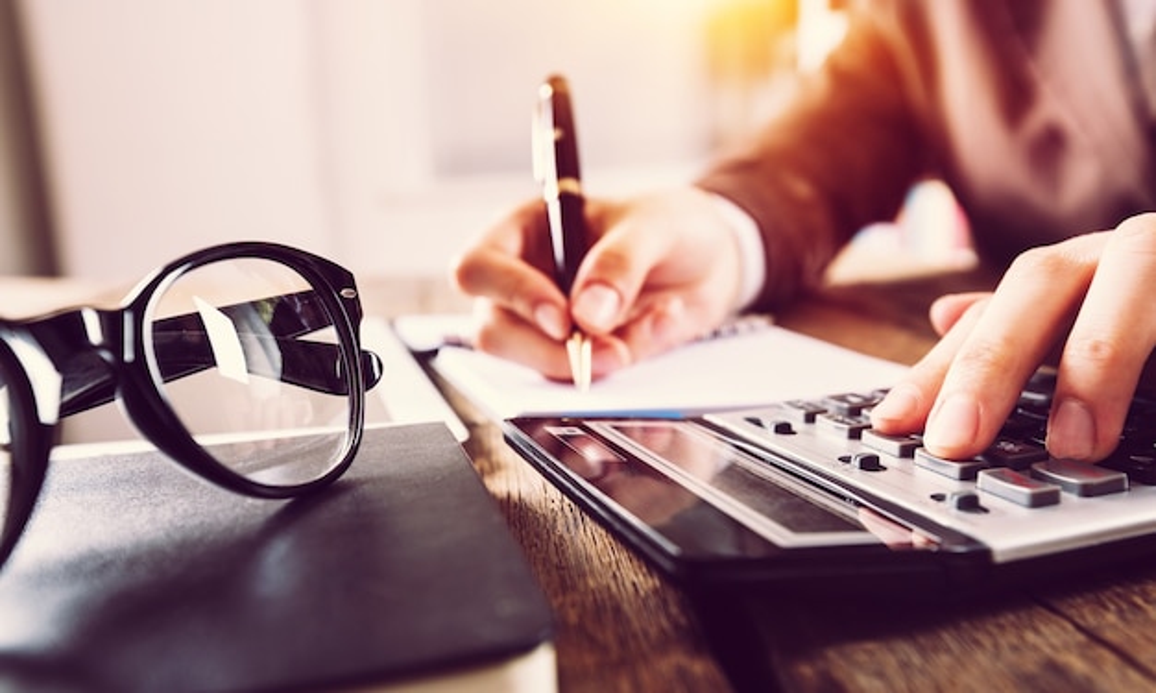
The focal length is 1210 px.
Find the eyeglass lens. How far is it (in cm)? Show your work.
Position in the image: (253, 368)
Endpoints: (189, 270), (322, 475)
Span in pixels = √((322 − 189)² + (475 − 270)²) = 244 px
Physical span ≈ 5.5 cm
Depth = focal length × physical span ÷ span in pixels = 1210 × 5.5 ÷ 244 = 27.3 cm
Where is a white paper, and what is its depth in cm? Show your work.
Position in the image: (673, 376)
Endpoints: (451, 383), (902, 368)
Span in pixels = √((902 − 451)² + (383 − 368)²) = 451 px
Physical span ≈ 13.5 cm
Depth = focal length × physical span ÷ span in pixels = 1210 × 13.5 ÷ 451 = 36.2 cm
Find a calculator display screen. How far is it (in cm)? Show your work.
Position in the image: (702, 483)
Endpoints: (551, 435), (876, 538)
Span in pixels = √((876 − 551)² + (538 − 435)²) = 341 px
Physical span ≈ 6.8 cm
Depth = focal length × physical span ÷ span in pixels = 1210 × 6.8 ÷ 341 = 24.1 cm
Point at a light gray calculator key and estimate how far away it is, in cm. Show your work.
Position in the image: (1081, 477)
Endpoints: (1033, 468), (1127, 485)
Span in pixels = √((1127 − 1033)² + (485 − 468)²) = 96 px
Physical span ≈ 1.8 cm
Depth = focal length × physical span ÷ span in pixels = 1210 × 1.8 ÷ 96 = 22.7 cm
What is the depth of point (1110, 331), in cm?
26.2
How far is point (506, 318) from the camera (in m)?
0.391
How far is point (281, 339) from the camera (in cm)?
27.4
